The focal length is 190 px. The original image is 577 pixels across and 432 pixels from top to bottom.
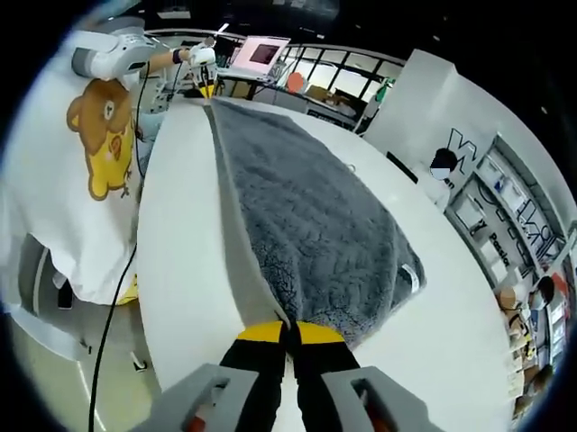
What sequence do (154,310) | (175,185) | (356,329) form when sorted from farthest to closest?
(175,185) → (356,329) → (154,310)

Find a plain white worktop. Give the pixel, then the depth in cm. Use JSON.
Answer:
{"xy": [180, 270], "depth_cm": 14.9}

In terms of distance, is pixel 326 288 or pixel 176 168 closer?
pixel 326 288

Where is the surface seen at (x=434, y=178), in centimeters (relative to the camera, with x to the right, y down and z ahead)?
(125.1, -45.5, 125.4)

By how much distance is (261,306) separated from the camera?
0.511 feet

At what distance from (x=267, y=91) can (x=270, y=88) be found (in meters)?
0.048

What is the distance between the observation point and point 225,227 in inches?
8.02

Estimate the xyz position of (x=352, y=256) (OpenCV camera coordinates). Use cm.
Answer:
(7.1, 2.9, 20.9)

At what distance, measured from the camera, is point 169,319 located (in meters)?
0.115

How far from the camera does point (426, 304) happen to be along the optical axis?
9.43 inches

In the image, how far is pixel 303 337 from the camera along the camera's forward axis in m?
0.087

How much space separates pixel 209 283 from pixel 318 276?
0.330 feet

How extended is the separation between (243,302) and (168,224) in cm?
11.6

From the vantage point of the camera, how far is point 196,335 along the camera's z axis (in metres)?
0.118

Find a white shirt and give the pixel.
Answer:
(55, 162)

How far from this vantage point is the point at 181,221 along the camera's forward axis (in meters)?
0.184

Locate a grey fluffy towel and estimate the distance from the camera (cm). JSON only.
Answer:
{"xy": [306, 234], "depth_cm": 20.7}

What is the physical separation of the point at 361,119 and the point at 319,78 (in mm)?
2814

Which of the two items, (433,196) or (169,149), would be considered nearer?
(169,149)

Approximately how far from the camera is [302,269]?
172 millimetres
